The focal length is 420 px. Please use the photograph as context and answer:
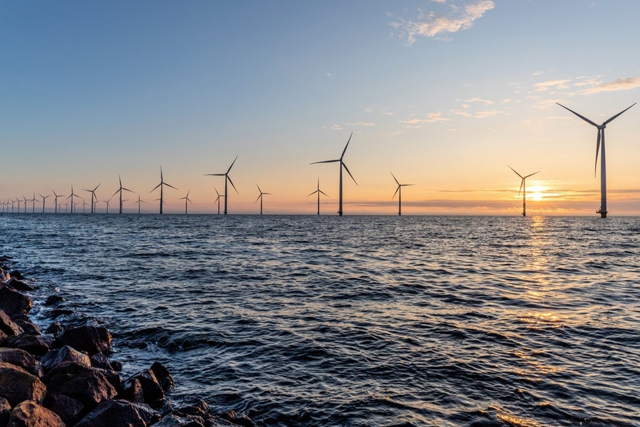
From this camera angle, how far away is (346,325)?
16438 mm

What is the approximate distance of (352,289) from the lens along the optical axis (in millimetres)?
23715

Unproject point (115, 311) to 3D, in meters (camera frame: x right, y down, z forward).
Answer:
(-9.26, 4.47, 19.17)

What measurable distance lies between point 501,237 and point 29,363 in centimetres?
7757

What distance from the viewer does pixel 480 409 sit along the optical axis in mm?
9507

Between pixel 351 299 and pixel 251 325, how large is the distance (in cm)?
621

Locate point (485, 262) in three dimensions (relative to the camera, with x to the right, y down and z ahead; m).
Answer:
(15.33, 4.52, 38.03)

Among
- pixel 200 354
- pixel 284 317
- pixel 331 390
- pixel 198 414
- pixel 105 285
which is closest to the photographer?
pixel 198 414

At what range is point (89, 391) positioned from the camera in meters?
9.11

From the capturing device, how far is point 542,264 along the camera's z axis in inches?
1450

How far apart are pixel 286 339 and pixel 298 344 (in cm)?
68

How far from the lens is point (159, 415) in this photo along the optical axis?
881 cm

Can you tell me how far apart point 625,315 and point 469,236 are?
191ft

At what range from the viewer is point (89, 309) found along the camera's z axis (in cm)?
1969

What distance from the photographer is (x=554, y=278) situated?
2860 centimetres

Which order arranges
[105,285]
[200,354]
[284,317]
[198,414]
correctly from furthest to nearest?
[105,285] → [284,317] → [200,354] → [198,414]

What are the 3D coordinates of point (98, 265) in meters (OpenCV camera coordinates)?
(-18.05, 4.26, 34.37)

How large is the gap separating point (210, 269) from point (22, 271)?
46.6 ft

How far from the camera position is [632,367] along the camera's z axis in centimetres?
1190

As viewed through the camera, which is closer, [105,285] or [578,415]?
[578,415]

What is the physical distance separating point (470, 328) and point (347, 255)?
27066 mm

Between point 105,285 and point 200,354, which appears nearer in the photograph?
point 200,354

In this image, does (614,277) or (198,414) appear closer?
(198,414)
